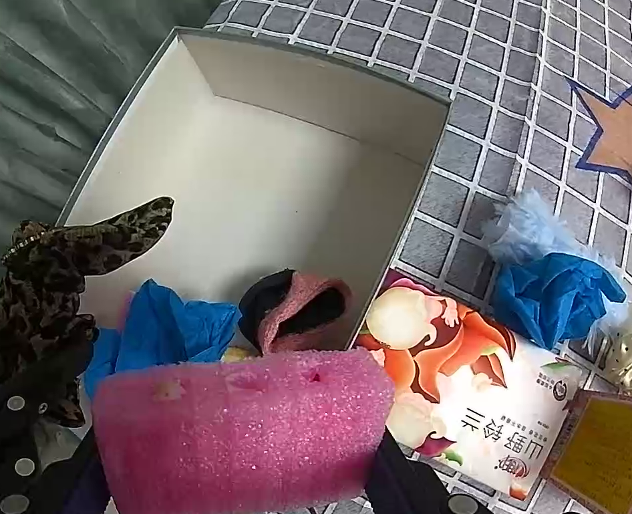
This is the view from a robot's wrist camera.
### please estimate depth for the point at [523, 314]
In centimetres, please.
Estimated at 22.0 cm.

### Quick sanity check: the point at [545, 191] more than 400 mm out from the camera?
No

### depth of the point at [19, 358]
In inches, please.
Approximately 5.3 in.

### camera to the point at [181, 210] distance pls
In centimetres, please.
Depth: 33.0 cm.

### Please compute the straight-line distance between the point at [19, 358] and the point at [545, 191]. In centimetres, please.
My estimate is 37.4 cm.

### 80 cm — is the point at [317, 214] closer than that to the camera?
Yes

